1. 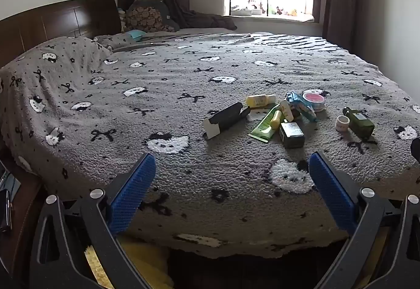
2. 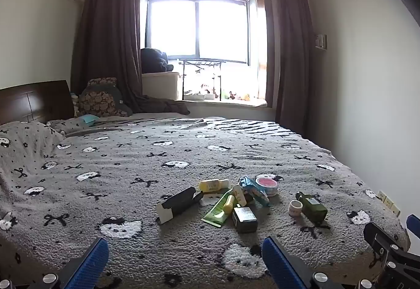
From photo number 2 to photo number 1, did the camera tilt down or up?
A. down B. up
A. down
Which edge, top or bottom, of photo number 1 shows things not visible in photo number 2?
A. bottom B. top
A. bottom
